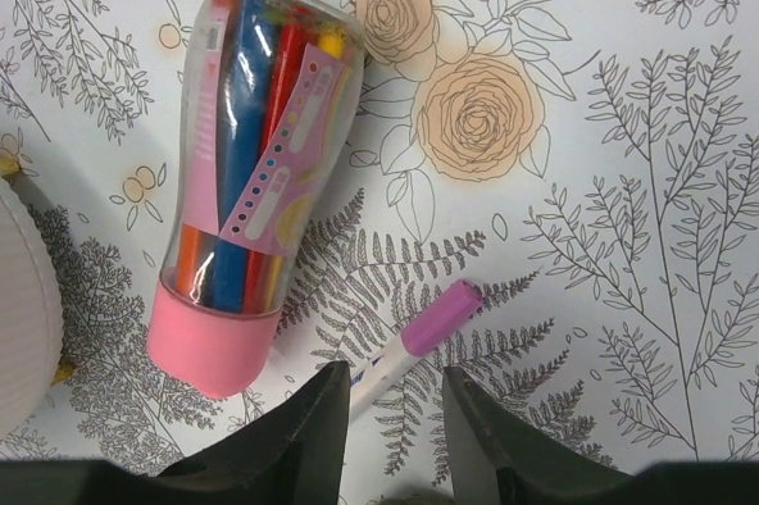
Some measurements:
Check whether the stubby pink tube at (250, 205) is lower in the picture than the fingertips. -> No.
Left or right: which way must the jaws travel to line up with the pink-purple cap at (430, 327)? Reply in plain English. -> Right!
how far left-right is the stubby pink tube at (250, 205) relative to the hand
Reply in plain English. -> 4.2 cm left, roughly.
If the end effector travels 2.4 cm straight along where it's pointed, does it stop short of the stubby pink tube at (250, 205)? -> Yes.
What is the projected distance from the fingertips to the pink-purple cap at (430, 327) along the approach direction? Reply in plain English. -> 2.8 cm more.
